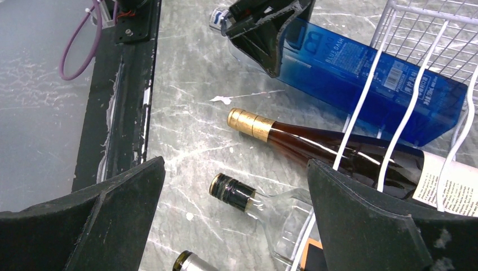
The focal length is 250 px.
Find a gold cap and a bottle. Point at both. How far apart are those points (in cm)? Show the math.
Gold cap: pixel (248, 122), depth ~ 31.4 cm
Bottle: pixel (326, 60), depth ~ 27.0 cm
Difference in the image plane ~ 10.8 cm
Depth difference = 31.4 - 27.0 = 4.4 cm
Distance = sqrt(difference in the image plane**2 + depth difference**2) = sqrt(10.8**2 + 4.4**2) = 11.7 cm
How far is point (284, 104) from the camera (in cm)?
35.9
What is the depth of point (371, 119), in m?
0.29
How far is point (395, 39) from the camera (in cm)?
36.1
